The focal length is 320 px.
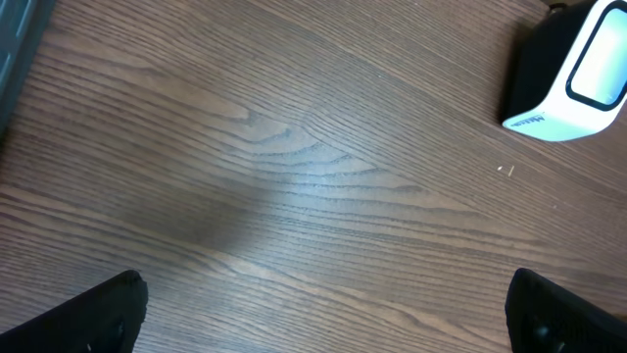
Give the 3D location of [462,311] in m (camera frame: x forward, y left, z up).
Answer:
(0.345, -0.162, -0.146)

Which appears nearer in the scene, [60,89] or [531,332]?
[531,332]

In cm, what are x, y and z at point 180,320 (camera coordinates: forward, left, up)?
(26.4, 11.2, -11.9)

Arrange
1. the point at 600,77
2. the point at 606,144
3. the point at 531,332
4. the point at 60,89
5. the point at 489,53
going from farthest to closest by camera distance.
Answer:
the point at 606,144 → the point at 489,53 → the point at 600,77 → the point at 60,89 → the point at 531,332

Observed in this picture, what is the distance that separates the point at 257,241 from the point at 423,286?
0.181 m

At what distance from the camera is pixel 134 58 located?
0.816 ft

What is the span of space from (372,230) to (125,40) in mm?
267

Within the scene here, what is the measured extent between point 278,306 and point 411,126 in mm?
215

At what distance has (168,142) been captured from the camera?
25.8cm

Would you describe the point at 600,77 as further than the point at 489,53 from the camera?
No

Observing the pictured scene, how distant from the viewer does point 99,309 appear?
2.90 inches

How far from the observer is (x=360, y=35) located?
0.990 feet

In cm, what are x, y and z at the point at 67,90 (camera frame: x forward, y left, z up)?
(23.7, 18.6, 6.5)

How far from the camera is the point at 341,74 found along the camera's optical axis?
11.71 inches

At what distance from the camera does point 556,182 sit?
0.378m

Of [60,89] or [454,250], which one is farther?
[454,250]

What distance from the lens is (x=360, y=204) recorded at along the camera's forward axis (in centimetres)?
30.7

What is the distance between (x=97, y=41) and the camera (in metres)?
0.241

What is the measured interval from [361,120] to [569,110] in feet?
0.646

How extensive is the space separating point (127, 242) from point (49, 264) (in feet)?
0.179

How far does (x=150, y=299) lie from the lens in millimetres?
257

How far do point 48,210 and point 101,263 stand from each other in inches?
2.15

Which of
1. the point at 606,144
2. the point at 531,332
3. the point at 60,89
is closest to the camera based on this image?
the point at 531,332
